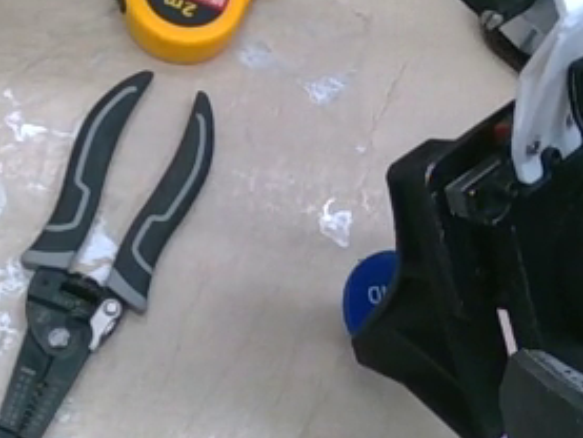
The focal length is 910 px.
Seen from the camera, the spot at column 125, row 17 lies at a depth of 42.2 cm.
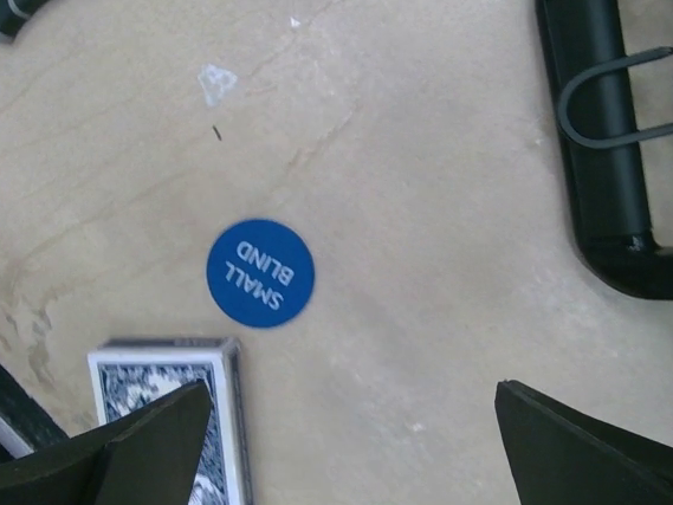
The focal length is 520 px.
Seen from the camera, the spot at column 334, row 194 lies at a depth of 22.0 cm.
